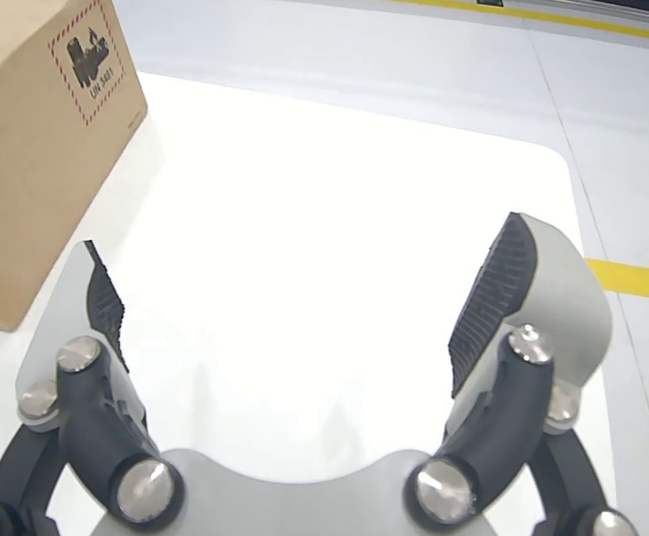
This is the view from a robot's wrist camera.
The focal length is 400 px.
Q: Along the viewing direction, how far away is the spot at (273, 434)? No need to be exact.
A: Around 0.31 metres.
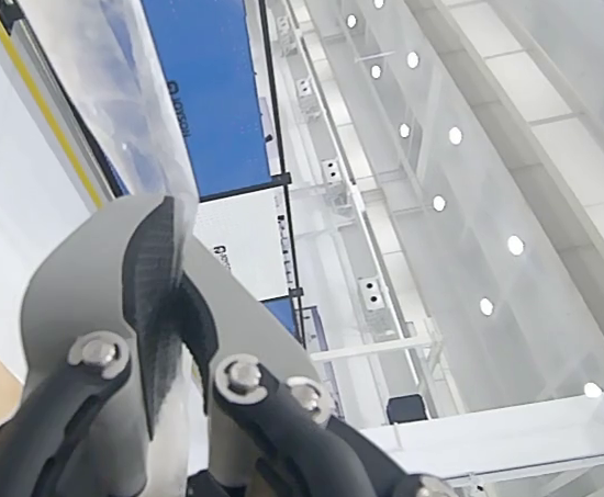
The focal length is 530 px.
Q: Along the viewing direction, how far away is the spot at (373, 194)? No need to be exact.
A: Around 8.01 metres.
